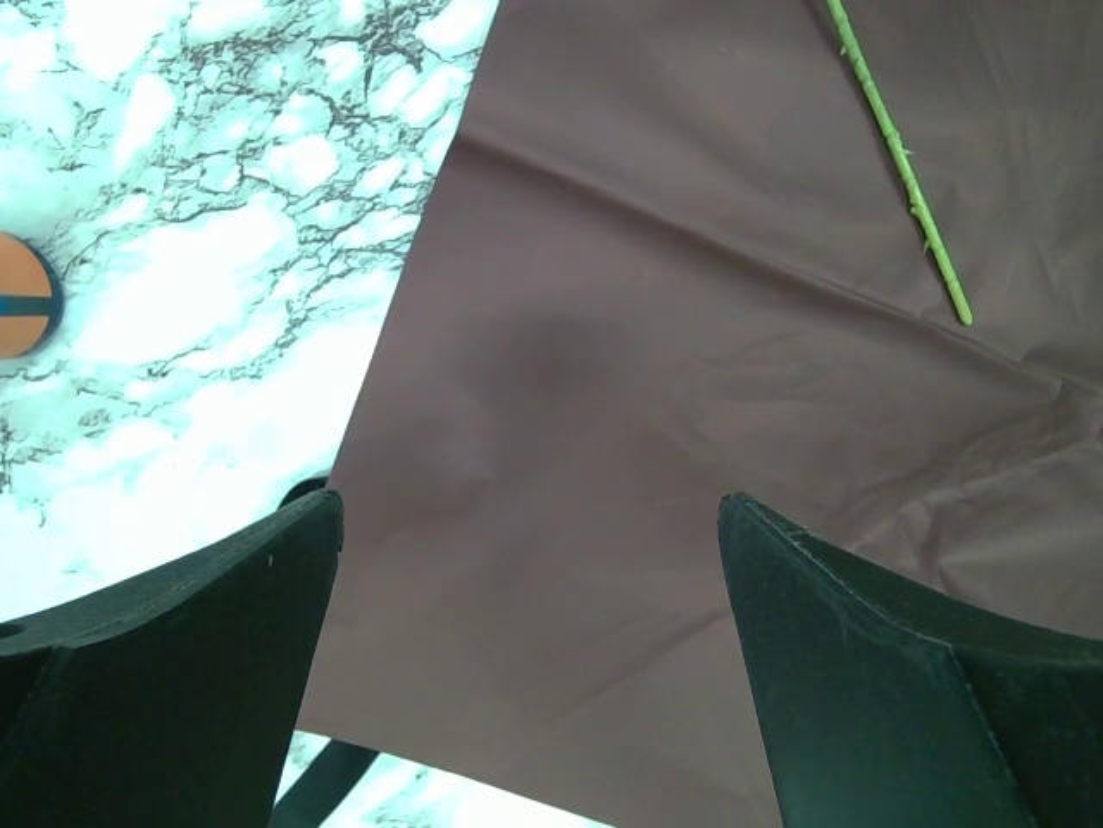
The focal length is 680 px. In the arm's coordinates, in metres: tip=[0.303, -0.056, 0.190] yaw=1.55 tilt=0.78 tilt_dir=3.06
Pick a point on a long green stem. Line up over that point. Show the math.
Long green stem: pixel (852, 50)
Spot straight below the gripper: (522, 426)
Gap right in the picture: about 0.151 m
Gap up in the picture: about 0.170 m
Picture right, in the arm's axes = (cos(yaw), sin(yaw)) = (cos(1.55), sin(1.55)) = (0.021, 1.000)
Picture up, in the arm's axes = (-sin(yaw), cos(yaw)) = (-1.000, 0.021)
Move = gap right * picture right + gap up * picture up = 0.151 * (0.021, 1.000) + 0.170 * (-1.000, 0.021) = (-0.167, 0.155) m
New position = tip + move = (0.303, -0.056) + (-0.167, 0.155) = (0.136, 0.099) m
Length of the move = sqrt((-0.167)^2 + 0.155^2) = 0.228 m
Lined up before the move (within 0.02 m)? 0.228 >= 0.02, so no
